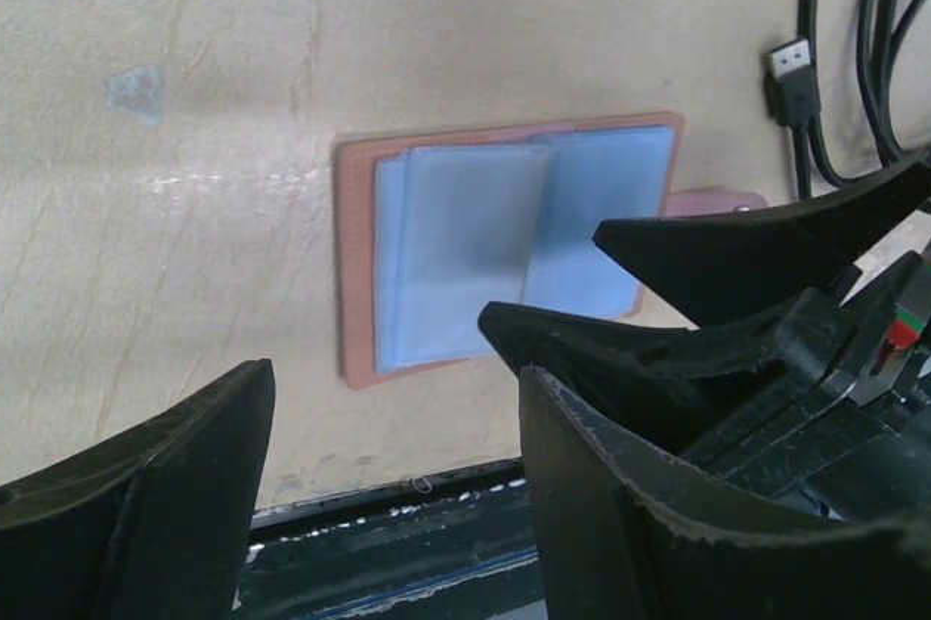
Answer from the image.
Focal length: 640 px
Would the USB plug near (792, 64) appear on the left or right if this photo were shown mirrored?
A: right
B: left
B

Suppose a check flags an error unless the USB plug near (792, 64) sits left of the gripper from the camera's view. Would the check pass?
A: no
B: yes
A

